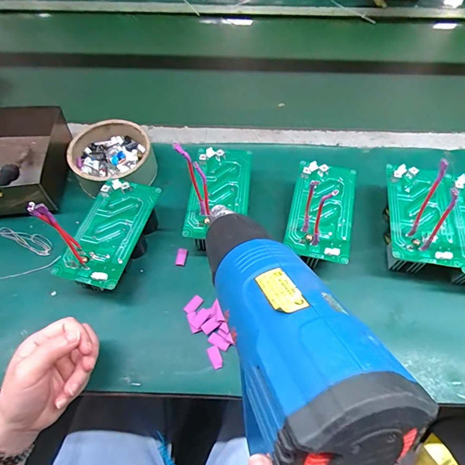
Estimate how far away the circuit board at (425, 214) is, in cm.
47.0
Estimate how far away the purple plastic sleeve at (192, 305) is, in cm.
43.3
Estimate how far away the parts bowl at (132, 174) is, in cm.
53.0
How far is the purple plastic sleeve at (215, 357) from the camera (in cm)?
39.7
